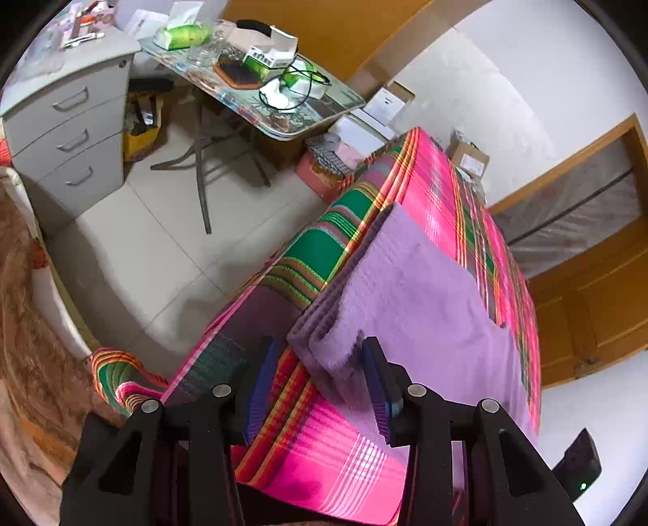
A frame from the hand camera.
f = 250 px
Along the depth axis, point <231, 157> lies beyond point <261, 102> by 24.7 inches.
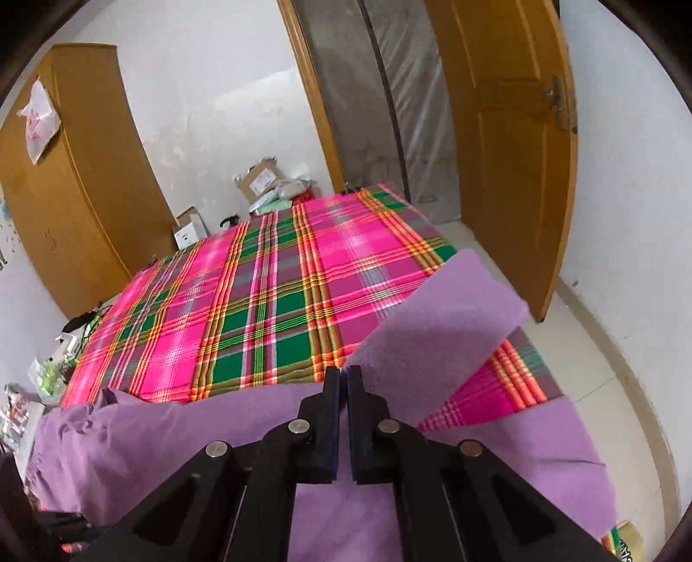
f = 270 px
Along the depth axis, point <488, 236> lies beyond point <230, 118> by 13.7 inches.
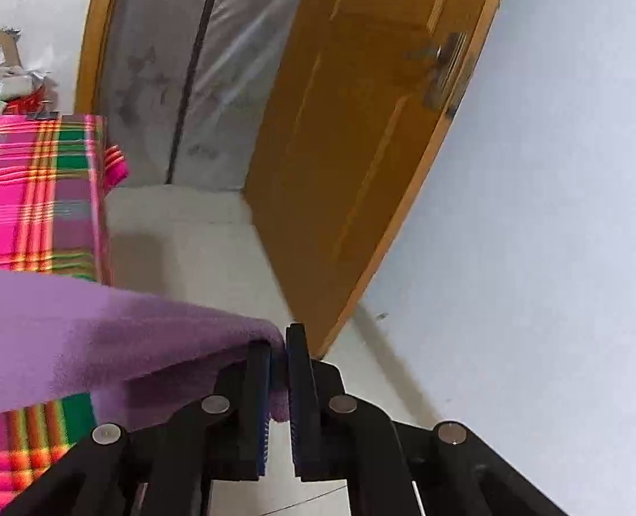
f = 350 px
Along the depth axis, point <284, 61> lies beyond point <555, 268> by 27.9 inches.
